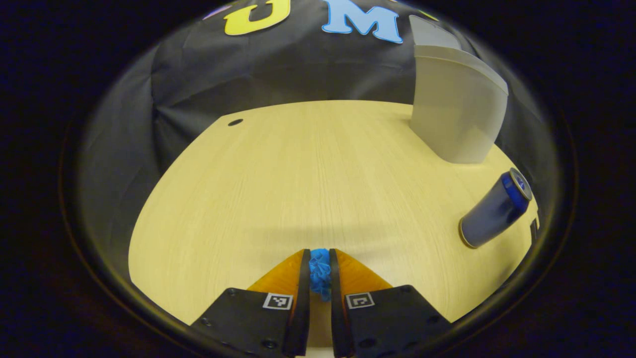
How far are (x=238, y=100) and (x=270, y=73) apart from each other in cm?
17.4

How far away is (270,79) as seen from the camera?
422 millimetres

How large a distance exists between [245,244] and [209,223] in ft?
0.286

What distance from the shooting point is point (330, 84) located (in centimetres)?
45.2

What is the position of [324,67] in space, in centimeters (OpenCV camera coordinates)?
(2.7, -42.4, 39.2)

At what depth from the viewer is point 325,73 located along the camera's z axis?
0.411 m

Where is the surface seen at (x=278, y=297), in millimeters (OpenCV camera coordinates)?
(-21, 71, 64)

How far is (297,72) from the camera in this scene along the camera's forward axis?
40.6 centimetres

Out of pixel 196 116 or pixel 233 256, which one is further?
pixel 196 116

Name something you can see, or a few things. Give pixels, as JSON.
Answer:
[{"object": "crumpled paper", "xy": [320, 274]}, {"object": "pale wood desktop", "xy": [298, 174]}]

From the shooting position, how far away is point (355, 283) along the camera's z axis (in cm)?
8.3

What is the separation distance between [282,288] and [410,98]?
71.7 centimetres

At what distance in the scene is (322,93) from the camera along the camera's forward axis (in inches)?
19.12

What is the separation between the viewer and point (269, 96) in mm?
485

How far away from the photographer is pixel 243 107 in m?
0.513

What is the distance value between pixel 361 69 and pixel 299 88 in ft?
0.759

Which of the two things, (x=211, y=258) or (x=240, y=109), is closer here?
(x=211, y=258)
